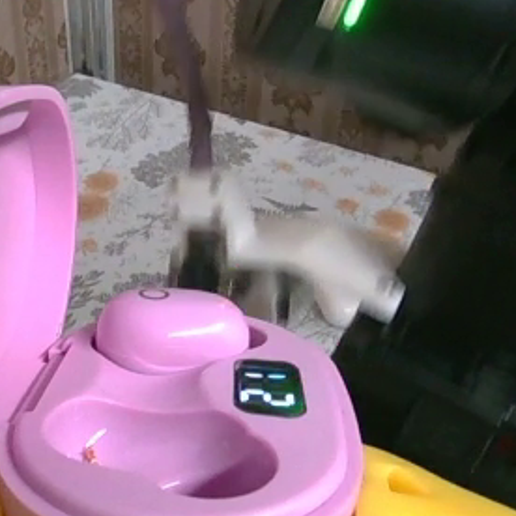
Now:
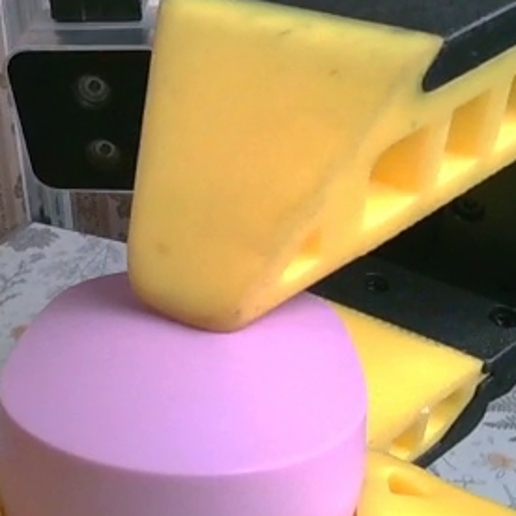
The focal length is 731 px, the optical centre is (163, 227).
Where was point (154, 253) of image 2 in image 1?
moved
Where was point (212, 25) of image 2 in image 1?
out of view
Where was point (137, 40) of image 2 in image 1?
out of view
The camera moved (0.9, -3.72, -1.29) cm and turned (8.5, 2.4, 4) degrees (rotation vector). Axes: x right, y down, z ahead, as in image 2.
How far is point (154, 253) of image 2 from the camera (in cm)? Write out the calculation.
Match in image 1: it moved, so can't triangulate
Depth by eye ~ 8.3 cm
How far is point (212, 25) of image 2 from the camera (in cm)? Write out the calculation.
Match in image 1: out of view, so can't triangulate
Depth by eye ~ 8.2 cm
